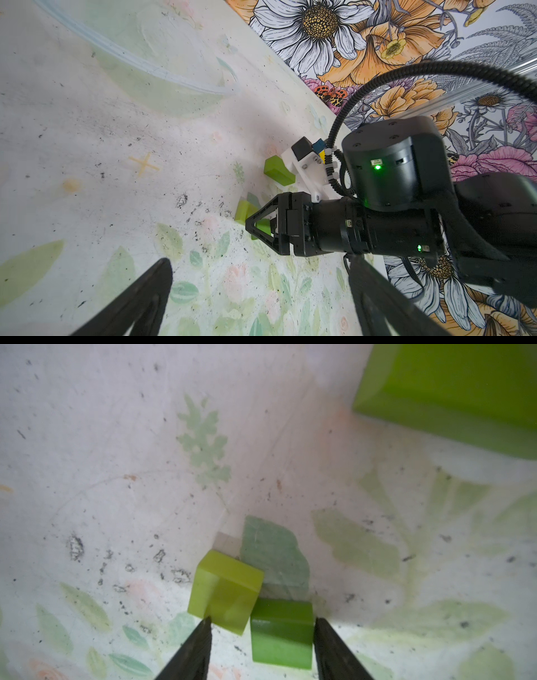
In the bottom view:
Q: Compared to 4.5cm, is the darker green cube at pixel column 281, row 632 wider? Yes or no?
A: no
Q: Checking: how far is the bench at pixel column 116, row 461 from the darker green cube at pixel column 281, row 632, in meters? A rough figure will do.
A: I get 0.11m.
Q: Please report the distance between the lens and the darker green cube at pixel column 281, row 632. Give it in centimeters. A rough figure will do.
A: Depth: 9cm.
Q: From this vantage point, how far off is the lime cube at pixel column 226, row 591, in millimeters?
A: 86mm, roughly.
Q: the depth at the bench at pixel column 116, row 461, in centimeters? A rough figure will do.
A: Somewhere near 9cm.
